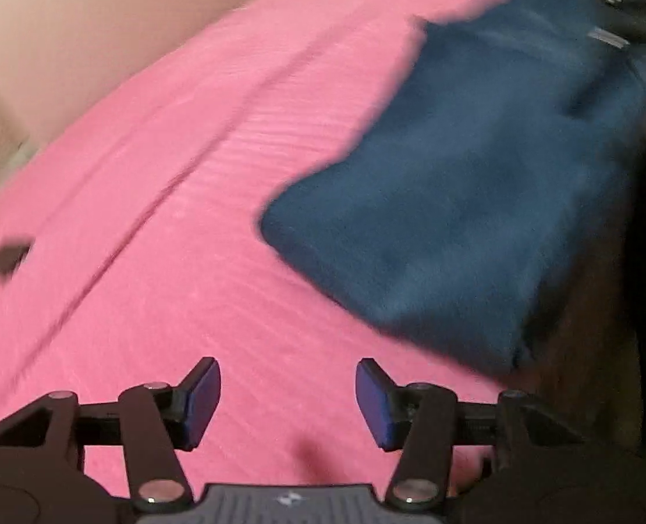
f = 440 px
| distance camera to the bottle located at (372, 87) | Not in view. |
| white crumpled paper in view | No. |
